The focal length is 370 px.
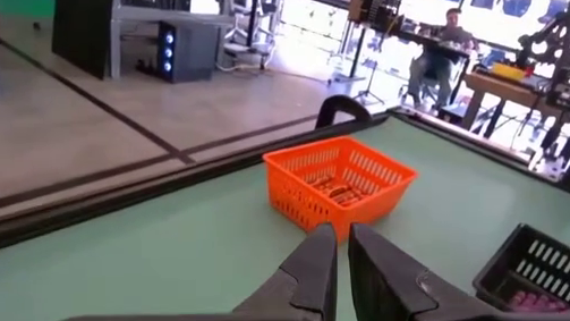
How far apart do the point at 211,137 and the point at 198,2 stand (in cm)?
160.2

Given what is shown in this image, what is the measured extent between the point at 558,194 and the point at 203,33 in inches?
114.06

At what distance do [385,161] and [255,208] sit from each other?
16.9cm

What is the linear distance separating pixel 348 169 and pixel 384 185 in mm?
55

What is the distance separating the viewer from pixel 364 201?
1.144 ft

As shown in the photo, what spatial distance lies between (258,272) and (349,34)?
391.5 centimetres

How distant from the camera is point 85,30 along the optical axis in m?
2.82

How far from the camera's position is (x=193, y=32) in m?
2.96

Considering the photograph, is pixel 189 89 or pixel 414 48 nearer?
pixel 189 89

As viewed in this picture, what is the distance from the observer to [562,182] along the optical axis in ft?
2.01

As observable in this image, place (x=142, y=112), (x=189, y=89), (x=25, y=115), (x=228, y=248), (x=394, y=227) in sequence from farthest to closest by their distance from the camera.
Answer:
(x=189, y=89) > (x=142, y=112) > (x=25, y=115) > (x=394, y=227) > (x=228, y=248)

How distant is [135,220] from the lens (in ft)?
1.12

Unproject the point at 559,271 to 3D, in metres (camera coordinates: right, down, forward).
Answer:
(0.275, 0.111, 0.344)

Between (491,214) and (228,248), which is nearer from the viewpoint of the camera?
(228,248)

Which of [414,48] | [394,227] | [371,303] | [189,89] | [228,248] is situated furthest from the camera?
[414,48]

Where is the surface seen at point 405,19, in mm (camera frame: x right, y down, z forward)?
(1152, -1344, 3496)

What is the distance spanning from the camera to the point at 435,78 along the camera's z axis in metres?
3.38

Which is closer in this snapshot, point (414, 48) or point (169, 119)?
point (169, 119)

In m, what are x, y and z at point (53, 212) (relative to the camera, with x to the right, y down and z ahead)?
(-0.188, 0.043, 0.308)

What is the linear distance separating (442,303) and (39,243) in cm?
32.1

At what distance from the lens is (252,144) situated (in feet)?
7.65

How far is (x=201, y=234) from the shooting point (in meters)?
0.34

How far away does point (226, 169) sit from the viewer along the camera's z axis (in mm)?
452
